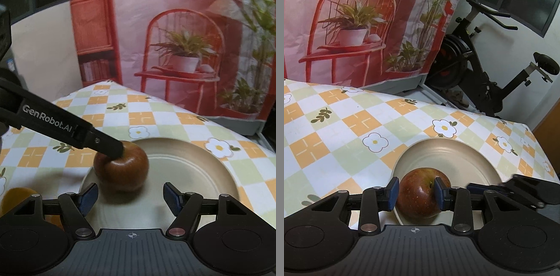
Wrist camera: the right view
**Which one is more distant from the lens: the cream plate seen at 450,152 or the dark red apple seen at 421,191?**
cream plate

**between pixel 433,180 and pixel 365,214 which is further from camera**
pixel 433,180

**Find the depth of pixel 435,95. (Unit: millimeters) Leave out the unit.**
1304

